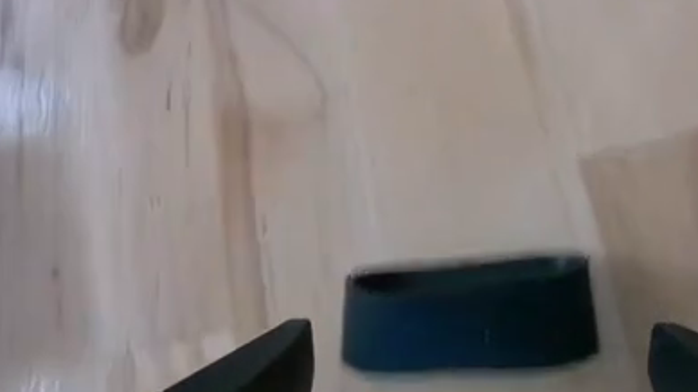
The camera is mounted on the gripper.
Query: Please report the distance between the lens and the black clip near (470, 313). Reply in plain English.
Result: The distance between the lens and the black clip near (470, 313) is 116 mm.
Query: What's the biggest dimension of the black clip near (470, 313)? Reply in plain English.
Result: The longest visible dimension of the black clip near (470, 313) is 53 mm.
